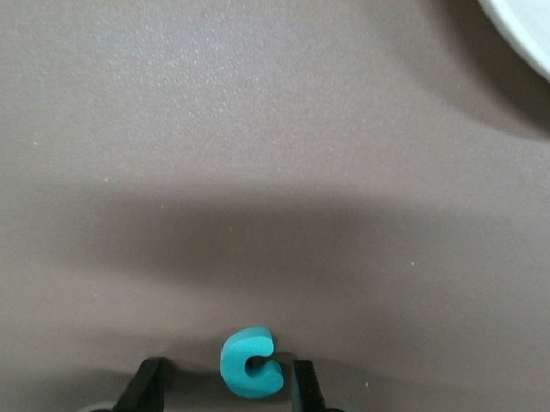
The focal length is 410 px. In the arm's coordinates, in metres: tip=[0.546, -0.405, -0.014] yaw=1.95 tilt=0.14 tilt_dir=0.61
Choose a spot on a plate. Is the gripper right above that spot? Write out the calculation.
Plate: at (537, 4)
Spot straight below the gripper: (226, 381)
Error right in the picture: about 0.104 m
Error up in the picture: about 0.135 m
Picture right, in the arm's axes = (cos(yaw), sin(yaw)) = (cos(1.95), sin(1.95)) = (-0.370, 0.929)
Picture up, in the arm's axes = (-sin(yaw), cos(yaw)) = (-0.929, -0.370)
Move = error right * picture right + error up * picture up = 0.104 * (-0.370, 0.929) + 0.135 * (-0.929, -0.370) = (-0.164, 0.047) m
Goal = tip + move = (0.546, -0.405) + (-0.164, 0.047) = (0.382, -0.358) m
Length of the move = sqrt((-0.164)^2 + 0.047^2) = 0.171 m
Lined up (within 0.02 m)? 0.171 >= 0.02, so no
